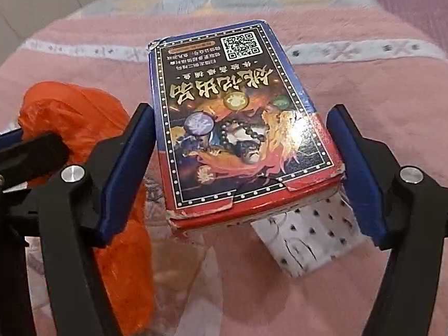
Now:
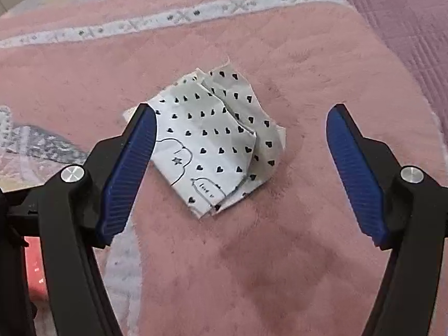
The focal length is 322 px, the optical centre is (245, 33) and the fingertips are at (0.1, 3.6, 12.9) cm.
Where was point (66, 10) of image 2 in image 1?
[145, 22]
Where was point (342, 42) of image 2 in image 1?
[442, 108]
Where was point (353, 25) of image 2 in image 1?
out of view
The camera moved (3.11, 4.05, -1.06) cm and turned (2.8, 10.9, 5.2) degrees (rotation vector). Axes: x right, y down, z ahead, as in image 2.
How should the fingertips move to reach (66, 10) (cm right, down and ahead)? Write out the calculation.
Same point in image 1: (145, 22)
Lens distortion: too large to triangulate
Depth ≈ 30.5 cm
Right of the camera ≈ -19.0 cm
Down from the camera ≈ -2.5 cm
From the fingertips = (right, down, depth) − fingertips = (-19.0, -2.5, 30.5) − (0.1, 3.6, 12.9) = (-19.1, -6.1, 17.6) cm
Between the fingers? no
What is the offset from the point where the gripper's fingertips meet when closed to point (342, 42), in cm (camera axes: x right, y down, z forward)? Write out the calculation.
Same point in image 1: (442, 108)
Lens distortion: too large to triangulate
Depth ≈ 20.5 cm
Right of the camera ≈ 6.4 cm
Down from the camera ≈ 0.6 cm
From the fingertips = (right, down, depth) − fingertips = (6.4, 0.6, 20.5) − (0.1, 3.6, 12.9) = (6.3, -3.0, 7.6) cm
Between the fingers? no
